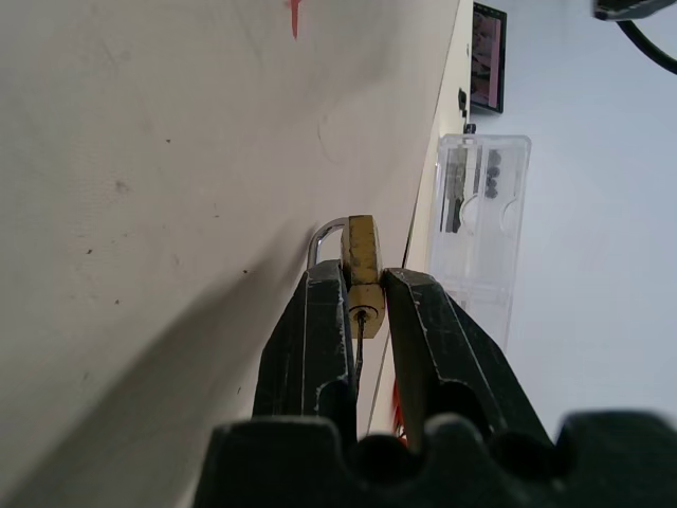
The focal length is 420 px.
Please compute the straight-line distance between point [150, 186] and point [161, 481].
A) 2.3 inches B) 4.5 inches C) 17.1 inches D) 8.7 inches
A
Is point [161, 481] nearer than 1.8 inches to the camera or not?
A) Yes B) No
B
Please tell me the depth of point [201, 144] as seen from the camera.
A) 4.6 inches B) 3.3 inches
B
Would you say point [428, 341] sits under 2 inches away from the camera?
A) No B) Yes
A
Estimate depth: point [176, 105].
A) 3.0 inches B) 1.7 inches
A
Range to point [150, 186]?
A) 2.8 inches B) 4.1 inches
A
